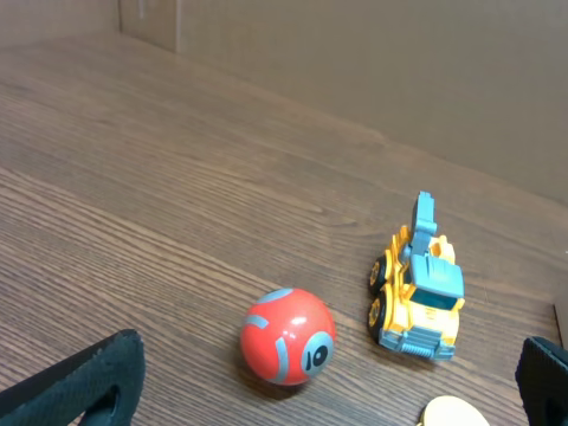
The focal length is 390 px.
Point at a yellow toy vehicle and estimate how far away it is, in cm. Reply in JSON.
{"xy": [415, 277], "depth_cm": 27.0}
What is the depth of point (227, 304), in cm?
28.8
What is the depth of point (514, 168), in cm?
59.3
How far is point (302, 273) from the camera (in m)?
0.333
